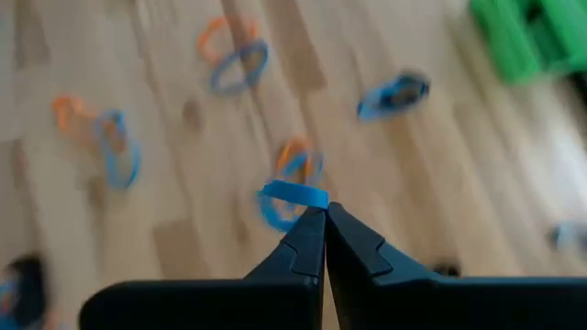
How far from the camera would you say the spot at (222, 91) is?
31.7 centimetres.

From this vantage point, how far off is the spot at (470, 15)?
Roughly 38.7 centimetres.

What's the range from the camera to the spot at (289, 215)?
It's about 30.0 centimetres away.

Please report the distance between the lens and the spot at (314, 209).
I'd say 9.6 centimetres.

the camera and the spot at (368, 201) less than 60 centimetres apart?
Yes

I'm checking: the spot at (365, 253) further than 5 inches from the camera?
No

